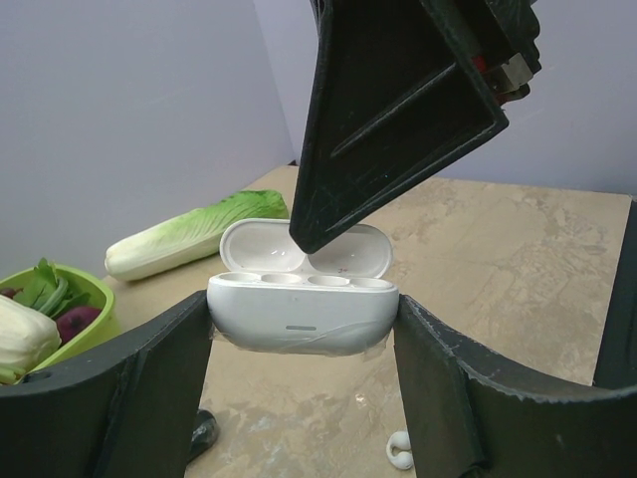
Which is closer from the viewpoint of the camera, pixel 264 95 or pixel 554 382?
pixel 554 382

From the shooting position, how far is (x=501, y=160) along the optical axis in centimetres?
67.6

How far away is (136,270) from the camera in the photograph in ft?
1.983

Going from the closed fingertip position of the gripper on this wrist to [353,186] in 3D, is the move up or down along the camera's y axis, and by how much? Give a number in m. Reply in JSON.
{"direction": "up", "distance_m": 0.044}

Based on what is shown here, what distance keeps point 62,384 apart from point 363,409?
0.327 metres

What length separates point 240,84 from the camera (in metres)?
0.824

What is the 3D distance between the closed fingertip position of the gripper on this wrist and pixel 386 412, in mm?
247

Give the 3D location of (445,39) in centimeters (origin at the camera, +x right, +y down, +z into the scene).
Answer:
(3.5, -5.8, 11.0)

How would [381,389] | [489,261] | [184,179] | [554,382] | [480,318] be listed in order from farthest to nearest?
[184,179] > [489,261] > [480,318] > [381,389] > [554,382]

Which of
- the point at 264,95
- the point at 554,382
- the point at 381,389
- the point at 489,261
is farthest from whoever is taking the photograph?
the point at 264,95

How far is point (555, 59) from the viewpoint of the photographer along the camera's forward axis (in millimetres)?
553

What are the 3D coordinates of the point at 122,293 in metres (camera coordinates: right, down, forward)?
(-0.322, 0.081, 0.614)

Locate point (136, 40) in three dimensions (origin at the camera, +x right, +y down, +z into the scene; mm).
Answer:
(-316, -339, 645)

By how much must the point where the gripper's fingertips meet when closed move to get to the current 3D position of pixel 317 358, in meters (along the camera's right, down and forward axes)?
(0.000, 0.102, 0.270)

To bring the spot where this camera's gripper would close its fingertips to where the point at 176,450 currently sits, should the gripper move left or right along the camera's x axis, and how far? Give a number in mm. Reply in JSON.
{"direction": "left", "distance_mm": 34}

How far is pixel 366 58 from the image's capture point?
0.402 ft

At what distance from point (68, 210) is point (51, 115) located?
0.476ft

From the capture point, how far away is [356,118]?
0.129 m

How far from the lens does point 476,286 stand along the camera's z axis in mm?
461

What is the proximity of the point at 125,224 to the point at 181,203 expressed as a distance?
116 millimetres

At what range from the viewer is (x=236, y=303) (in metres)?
0.127

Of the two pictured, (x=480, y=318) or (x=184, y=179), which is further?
(x=184, y=179)

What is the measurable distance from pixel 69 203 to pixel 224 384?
41.8cm

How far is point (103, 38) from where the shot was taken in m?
0.606

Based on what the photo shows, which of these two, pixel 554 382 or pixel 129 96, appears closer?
pixel 554 382

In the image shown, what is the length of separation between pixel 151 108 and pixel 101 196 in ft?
0.592

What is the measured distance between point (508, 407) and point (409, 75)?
0.102 metres
